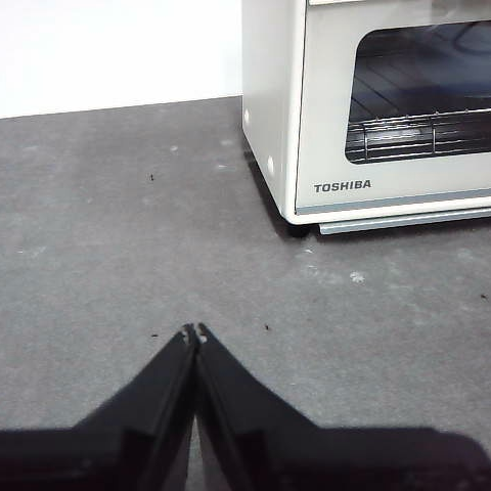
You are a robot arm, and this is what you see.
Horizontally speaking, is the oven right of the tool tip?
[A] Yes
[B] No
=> [A]
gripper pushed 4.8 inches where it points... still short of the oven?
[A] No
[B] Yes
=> [B]
